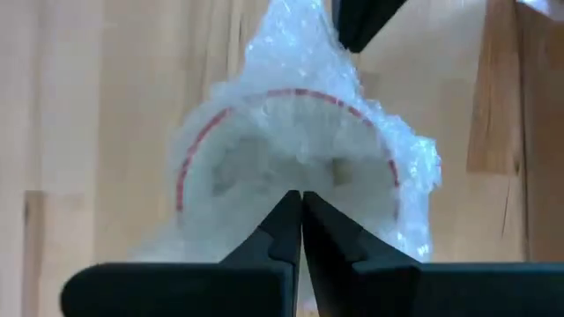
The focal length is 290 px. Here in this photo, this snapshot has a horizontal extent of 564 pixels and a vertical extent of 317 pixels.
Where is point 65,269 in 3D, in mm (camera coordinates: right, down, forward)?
(-144, 73, 186)

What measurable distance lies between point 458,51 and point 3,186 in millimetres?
313

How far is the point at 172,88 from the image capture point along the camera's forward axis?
18.1 cm

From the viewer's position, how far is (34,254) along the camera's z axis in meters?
0.183

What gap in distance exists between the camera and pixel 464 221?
0.210m

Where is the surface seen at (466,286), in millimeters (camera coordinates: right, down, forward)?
(22, 15, 34)

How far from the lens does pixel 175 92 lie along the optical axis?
18.1 cm

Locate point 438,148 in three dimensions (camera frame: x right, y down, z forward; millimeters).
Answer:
(111, -8, 203)

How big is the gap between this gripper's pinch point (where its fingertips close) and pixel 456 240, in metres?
0.163

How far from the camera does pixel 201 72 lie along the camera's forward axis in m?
0.182

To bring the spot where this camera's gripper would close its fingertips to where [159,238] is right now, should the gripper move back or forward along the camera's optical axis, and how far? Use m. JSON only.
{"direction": "forward", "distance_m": 0.081}

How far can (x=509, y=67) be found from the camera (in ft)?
0.662

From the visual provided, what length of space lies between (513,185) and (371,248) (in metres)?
0.213

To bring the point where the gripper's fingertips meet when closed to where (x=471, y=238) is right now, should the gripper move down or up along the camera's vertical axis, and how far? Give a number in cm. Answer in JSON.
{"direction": "down", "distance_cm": 4.1}

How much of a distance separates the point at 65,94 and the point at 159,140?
0.062 meters

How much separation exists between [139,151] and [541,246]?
28.9 centimetres

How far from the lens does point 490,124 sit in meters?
0.205

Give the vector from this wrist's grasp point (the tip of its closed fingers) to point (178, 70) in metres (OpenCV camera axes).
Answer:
(-0.077, -0.075, 0.071)

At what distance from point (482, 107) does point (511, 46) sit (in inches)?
1.87

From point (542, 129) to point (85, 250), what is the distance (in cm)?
33.0

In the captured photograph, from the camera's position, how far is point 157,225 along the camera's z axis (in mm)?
189

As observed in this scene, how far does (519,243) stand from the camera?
0.710ft
